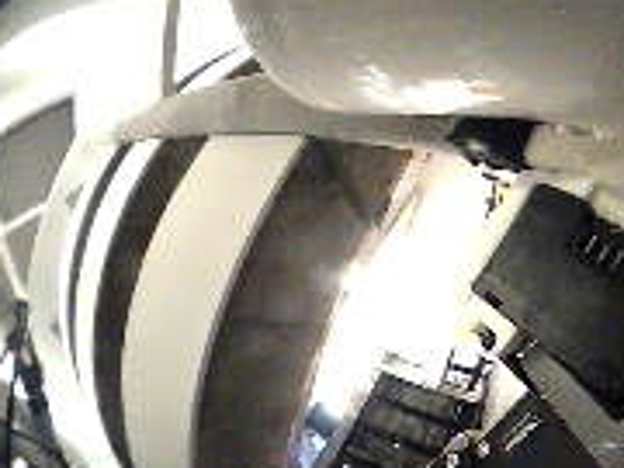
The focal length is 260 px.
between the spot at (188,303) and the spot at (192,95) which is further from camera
The spot at (192,95)
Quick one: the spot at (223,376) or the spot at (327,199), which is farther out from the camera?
The spot at (327,199)
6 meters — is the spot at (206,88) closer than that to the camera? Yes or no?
Yes
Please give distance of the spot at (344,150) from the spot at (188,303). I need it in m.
1.88 meters
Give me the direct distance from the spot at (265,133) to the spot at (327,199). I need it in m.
0.82 meters
